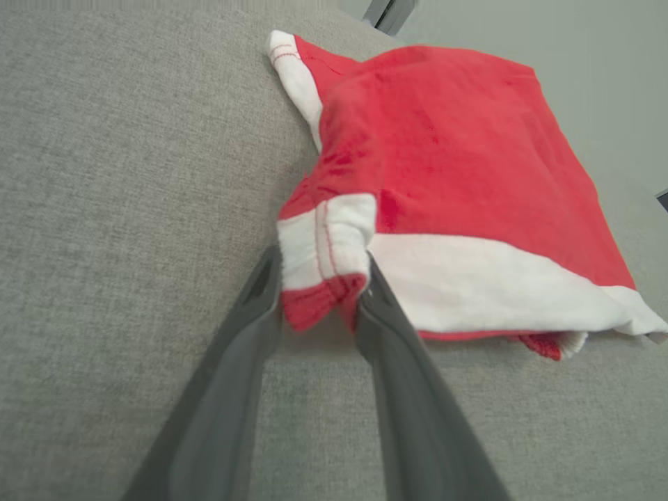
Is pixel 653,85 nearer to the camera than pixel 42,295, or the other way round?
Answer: pixel 42,295
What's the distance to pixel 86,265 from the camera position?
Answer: 9.9cm
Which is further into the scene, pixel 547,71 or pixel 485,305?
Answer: pixel 547,71
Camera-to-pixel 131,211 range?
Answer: 11.3cm
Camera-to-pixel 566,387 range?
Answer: 18.5cm
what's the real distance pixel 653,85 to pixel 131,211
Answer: 109.6cm
